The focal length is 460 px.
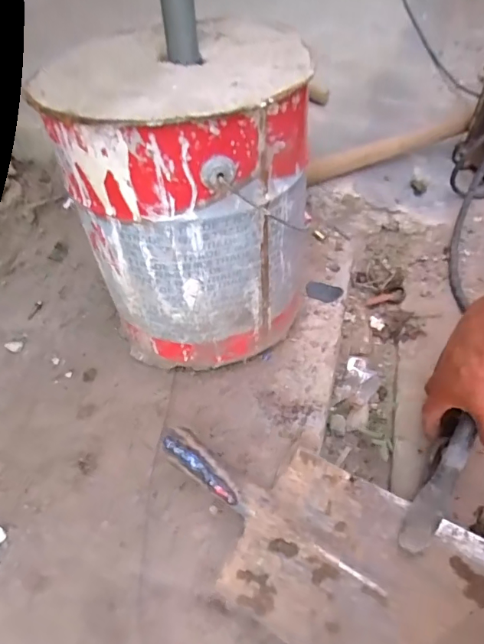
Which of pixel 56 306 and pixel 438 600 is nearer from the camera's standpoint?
pixel 438 600

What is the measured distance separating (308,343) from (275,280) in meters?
0.15

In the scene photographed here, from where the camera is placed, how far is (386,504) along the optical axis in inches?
20.00

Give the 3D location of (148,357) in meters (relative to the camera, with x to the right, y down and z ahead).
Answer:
(-0.129, 0.049, 0.639)

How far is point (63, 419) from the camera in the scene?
0.62 metres

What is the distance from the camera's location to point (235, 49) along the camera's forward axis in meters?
0.49

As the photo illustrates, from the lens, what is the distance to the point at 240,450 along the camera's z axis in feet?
1.89

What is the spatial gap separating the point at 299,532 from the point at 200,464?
4.96 inches

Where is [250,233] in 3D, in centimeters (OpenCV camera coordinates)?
(0.8, -9.2, 47.8)

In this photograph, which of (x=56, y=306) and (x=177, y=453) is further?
(x=56, y=306)

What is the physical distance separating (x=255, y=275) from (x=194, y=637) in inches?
14.62

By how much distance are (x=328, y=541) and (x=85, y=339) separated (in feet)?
1.45

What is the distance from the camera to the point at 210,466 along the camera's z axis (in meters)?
0.50

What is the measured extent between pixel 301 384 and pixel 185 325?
0.18m

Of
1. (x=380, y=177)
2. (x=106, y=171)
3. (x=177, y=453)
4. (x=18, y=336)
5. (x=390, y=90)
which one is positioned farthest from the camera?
(x=390, y=90)

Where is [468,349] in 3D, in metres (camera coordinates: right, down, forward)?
(0.219, 0.027, 0.445)

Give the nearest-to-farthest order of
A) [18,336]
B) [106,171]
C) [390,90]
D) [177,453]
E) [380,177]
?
1. [106,171]
2. [177,453]
3. [18,336]
4. [380,177]
5. [390,90]

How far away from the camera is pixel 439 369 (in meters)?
0.49

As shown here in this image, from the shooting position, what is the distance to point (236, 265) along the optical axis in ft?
1.63

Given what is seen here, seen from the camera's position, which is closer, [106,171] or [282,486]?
[106,171]

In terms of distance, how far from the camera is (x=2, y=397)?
2.162 ft

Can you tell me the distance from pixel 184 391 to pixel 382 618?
0.34 metres

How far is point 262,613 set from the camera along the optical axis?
43.3cm
